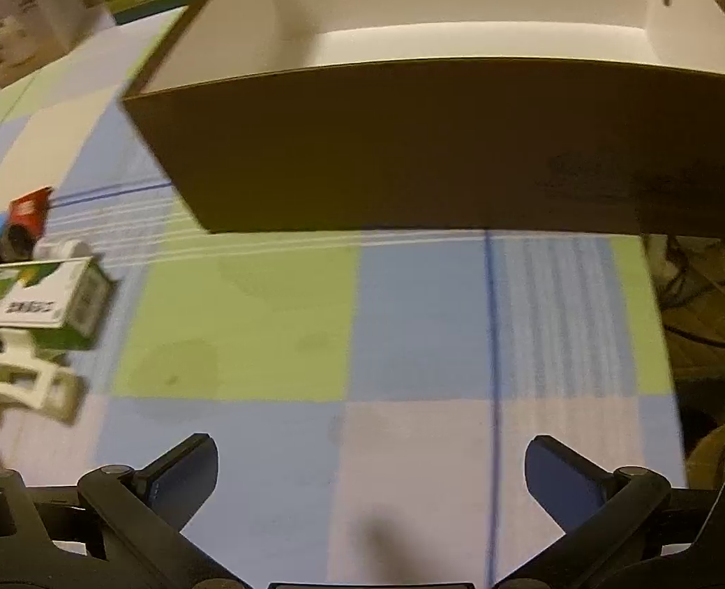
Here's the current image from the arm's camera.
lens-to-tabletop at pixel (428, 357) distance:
26.3 cm
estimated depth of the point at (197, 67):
31.4 cm
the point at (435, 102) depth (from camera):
22.3 cm
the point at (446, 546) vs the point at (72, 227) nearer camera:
the point at (446, 546)
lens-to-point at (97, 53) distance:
56.6 cm
